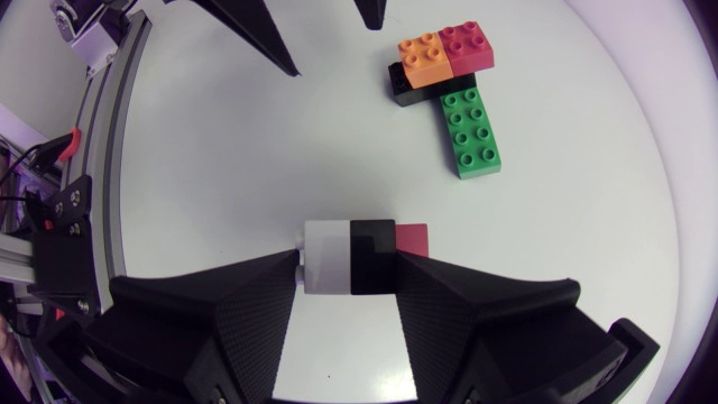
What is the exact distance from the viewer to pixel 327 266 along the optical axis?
0.440 ft

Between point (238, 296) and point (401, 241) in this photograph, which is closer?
point (238, 296)

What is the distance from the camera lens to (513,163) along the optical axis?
0.603 ft

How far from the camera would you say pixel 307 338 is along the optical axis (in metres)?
0.15

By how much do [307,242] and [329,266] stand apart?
0.02 metres

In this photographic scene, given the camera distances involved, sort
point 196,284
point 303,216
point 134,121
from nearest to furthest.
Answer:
point 196,284 < point 303,216 < point 134,121

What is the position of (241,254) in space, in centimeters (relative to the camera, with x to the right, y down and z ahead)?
(-7.4, 4.5, 16.1)

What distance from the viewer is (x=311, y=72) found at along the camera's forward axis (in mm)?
204

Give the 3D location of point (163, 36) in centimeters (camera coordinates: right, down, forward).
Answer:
(-25.2, -20.6, 22.9)

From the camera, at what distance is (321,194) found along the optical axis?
174 millimetres

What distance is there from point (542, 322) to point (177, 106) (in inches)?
11.22

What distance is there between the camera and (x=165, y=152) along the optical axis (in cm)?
18.1

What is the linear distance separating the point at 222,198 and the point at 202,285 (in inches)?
4.84

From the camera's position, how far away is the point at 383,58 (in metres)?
0.21

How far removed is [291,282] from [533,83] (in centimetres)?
30.2

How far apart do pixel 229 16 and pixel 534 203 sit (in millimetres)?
239

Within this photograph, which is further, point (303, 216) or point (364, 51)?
point (364, 51)

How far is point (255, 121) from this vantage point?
0.621 ft

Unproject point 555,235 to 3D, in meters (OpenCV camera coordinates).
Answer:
(0.180, 0.040, 0.167)

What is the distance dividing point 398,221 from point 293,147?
0.09m

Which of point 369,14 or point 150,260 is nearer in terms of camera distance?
point 369,14

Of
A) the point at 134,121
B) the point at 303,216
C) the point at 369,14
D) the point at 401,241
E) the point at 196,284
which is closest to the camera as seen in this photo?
the point at 196,284

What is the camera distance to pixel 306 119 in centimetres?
19.0
